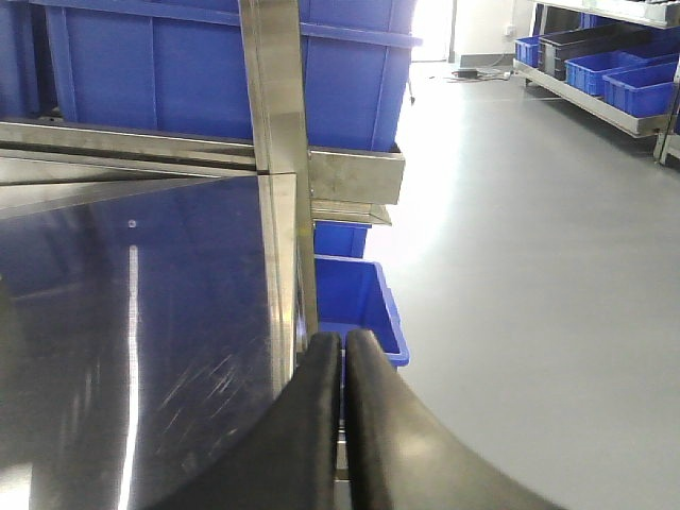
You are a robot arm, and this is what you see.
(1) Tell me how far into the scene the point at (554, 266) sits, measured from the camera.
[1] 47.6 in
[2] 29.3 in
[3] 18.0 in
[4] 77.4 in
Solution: 4
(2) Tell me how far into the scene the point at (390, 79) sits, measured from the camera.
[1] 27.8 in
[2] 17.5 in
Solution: 1
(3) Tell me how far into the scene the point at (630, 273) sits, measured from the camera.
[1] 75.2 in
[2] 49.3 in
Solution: 1
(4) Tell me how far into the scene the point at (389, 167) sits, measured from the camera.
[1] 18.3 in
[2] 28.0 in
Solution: 2
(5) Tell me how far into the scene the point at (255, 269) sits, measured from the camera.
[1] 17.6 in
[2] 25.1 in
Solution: 1
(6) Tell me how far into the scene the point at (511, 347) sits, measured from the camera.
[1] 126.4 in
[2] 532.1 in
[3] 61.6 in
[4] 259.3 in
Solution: 3
